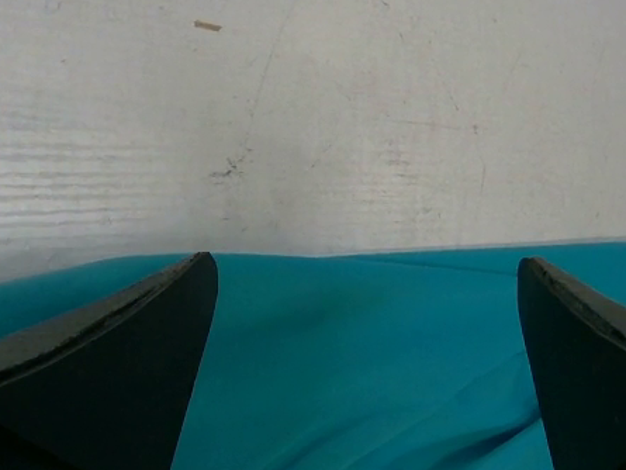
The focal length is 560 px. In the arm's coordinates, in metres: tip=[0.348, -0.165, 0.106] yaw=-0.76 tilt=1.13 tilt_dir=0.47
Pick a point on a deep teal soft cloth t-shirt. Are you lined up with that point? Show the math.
Deep teal soft cloth t-shirt: pixel (363, 403)
Spot straight below the gripper: (266, 267)
Gap right in the picture ≈ 0.047 m
Gap up in the picture ≈ -0.055 m
Picture right, in the arm's axes = (cos(yaw), sin(yaw)) = (cos(-0.76), sin(-0.76)) = (0.725, -0.689)
Picture up, in the arm's axes = (-sin(yaw), cos(yaw)) = (0.689, 0.725)
Move = gap right * picture right + gap up * picture up = 0.047 * (0.725, -0.689) + (-0.055) * (0.689, 0.725) = (-0.004, -0.072) m
Goal = tip + move = (0.348, -0.165) + (-0.004, -0.072) = (0.344, -0.237) m
Length of the move = sqrt((-0.004)^2 + (-0.072)^2) = 0.072 m
Lined up (within 0.02 m)? 0.072 >= 0.02, so no
